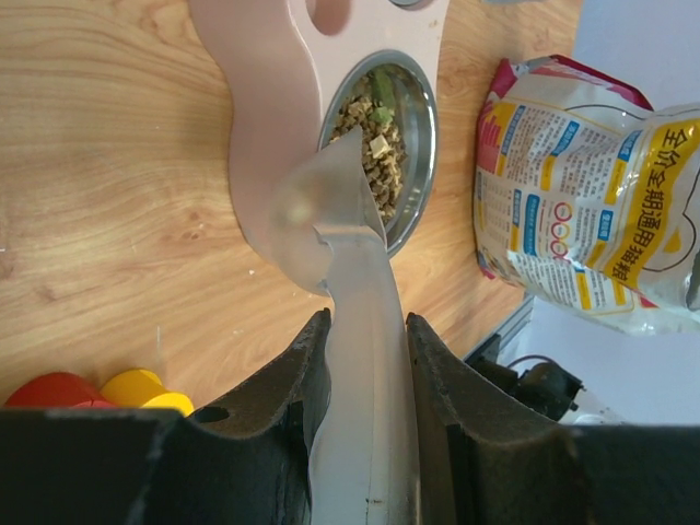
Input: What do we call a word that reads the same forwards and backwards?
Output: A word that reads the same in both directions is called a palindrome.
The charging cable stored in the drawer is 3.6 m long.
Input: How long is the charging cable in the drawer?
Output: 3.6 m
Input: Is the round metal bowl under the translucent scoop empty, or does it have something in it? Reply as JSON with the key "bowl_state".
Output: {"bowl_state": "has something in it"}
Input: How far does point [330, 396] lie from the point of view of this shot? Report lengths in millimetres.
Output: 116
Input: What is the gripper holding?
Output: a translucent plastic scoop
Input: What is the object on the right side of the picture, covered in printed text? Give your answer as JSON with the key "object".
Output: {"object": "plastic bag"}
